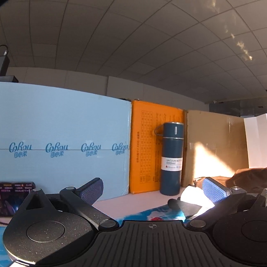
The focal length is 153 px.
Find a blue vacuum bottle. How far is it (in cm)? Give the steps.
Position in the image: (171, 160)
Edges: (161, 158), (182, 159)
Span in pixels = sqrt((182 - 161)**2 + (159 - 158)**2) = 21 px
Actual span ~ 6.1 cm
Distance from the camera = focal length * actual span / span in pixels = 153 * 6.1 / 21 = 44.4 cm
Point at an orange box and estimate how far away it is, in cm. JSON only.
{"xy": [147, 147], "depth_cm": 45.6}
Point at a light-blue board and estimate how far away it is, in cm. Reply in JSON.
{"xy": [56, 147], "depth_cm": 27.5}
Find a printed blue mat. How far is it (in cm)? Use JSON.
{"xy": [144, 213], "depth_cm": 30.1}
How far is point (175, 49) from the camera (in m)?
2.456
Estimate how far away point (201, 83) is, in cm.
389.8
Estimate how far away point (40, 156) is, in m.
0.249
